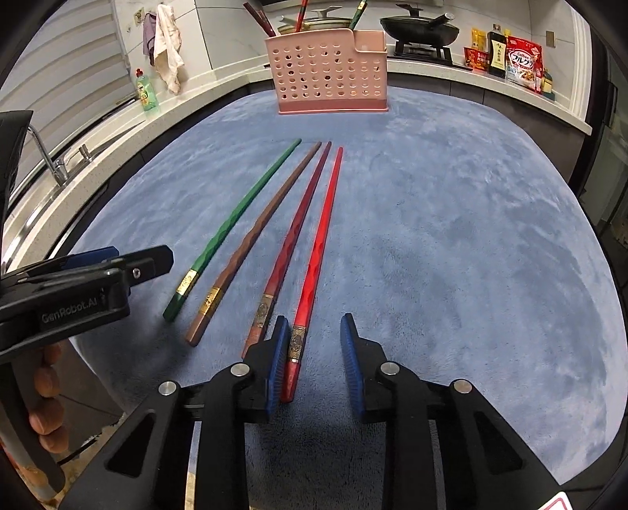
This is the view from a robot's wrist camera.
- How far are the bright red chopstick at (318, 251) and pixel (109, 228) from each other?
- approx. 27.7 centimetres
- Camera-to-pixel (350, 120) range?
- approx. 30.3 centimetres
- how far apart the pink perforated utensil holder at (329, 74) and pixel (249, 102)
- approx. 27.1 centimetres
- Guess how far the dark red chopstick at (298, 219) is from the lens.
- approx. 17.6 centimetres
